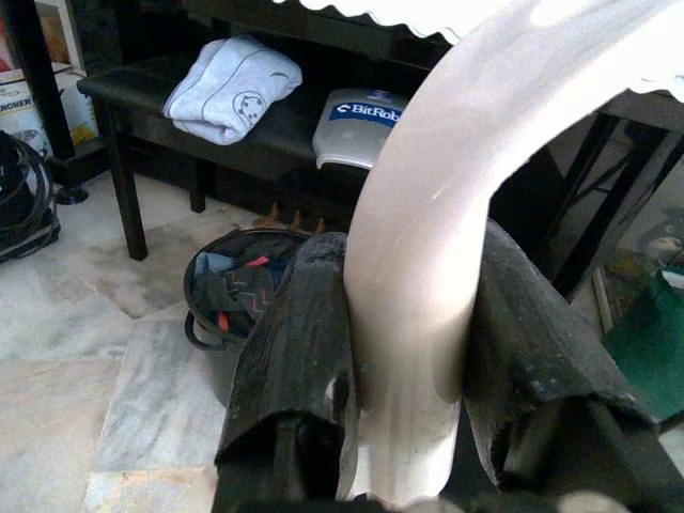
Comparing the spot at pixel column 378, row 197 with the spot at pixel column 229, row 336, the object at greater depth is the spot at pixel column 229, row 336.
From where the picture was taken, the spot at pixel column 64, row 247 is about 111.8 cm away.
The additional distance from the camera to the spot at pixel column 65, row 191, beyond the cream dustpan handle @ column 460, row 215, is 119.7 cm.
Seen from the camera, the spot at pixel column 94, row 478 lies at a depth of 72.6 cm.
